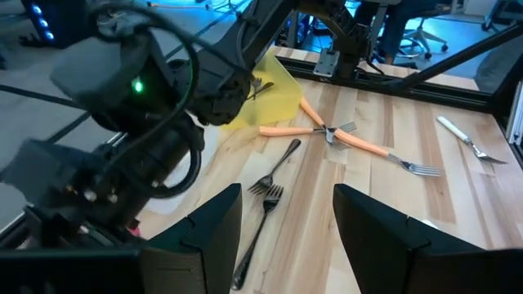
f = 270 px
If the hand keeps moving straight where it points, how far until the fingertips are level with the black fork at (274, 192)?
About 0.287 m.
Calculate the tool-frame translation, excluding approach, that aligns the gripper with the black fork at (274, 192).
Right by 0.006 m, down by 0.158 m.
